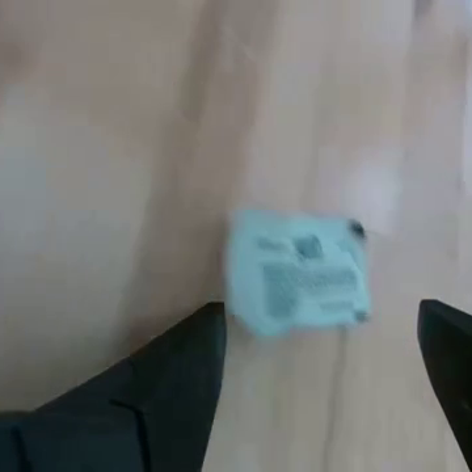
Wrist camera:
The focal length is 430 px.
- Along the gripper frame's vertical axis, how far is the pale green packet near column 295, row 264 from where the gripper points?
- up 10 millimeters
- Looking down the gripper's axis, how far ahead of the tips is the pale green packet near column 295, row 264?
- 9 millimeters
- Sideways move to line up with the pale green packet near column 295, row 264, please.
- left 6 millimeters
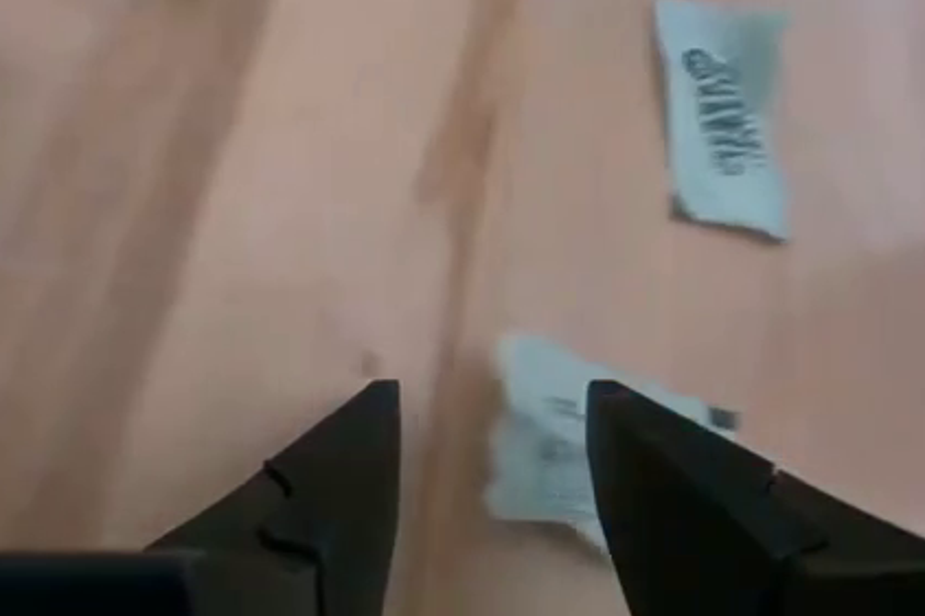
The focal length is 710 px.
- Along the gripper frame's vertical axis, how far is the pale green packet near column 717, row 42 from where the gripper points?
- up 50 millimeters
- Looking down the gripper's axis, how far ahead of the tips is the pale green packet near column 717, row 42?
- 95 millimeters
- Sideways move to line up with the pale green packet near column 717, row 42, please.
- right 65 millimeters
